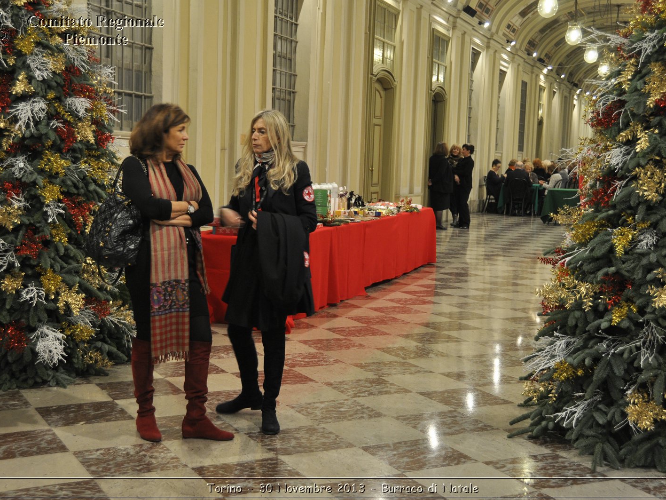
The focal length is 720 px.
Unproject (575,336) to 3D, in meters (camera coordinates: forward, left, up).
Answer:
(3.43, -1.15, -0.41)

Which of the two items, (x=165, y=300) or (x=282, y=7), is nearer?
(x=165, y=300)

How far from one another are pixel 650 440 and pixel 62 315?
3.23m

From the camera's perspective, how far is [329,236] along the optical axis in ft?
21.6

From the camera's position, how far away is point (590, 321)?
3.34 meters

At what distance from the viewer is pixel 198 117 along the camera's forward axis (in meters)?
7.72

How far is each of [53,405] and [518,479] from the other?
95.7 inches

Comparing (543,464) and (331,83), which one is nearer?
(543,464)

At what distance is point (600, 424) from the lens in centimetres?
329

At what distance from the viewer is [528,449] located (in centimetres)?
342

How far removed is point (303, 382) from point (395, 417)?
801 mm

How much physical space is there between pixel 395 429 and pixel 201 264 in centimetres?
128

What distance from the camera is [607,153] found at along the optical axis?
3.34 meters

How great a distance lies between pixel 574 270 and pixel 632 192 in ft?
1.56

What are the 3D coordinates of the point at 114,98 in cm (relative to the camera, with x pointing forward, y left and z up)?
(683, 205, 142)

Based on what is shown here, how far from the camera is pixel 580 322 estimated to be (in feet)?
11.0

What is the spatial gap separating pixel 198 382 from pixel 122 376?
126 cm

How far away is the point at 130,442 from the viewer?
3.37 m

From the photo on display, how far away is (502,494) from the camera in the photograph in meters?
2.93

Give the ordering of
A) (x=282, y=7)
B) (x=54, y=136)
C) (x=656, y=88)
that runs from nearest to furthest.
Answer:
(x=656, y=88) → (x=54, y=136) → (x=282, y=7)

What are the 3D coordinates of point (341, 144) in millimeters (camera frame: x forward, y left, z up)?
(11523, -135, 1684)

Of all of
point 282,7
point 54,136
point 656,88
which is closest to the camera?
point 656,88

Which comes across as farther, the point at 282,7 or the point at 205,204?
the point at 282,7
